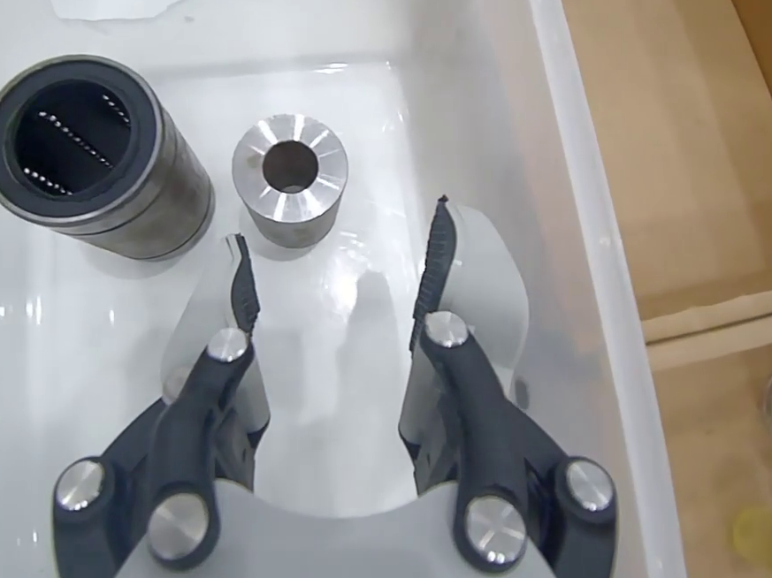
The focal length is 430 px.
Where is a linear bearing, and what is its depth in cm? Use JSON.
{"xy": [92, 153], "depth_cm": 15.3}
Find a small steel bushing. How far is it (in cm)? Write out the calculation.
Position in the image: (288, 176)
Endpoints: (232, 163), (342, 194)
Apparent size = √((342 - 232)² + (194 - 163)²) = 114 px
Actual size ≈ 3.8 cm
Depth = focal length × actual size / apparent size = 430 × 3.8 / 114 = 14.3 cm
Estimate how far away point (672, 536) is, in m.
0.081
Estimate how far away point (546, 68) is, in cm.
10.3
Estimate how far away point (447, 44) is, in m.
0.161
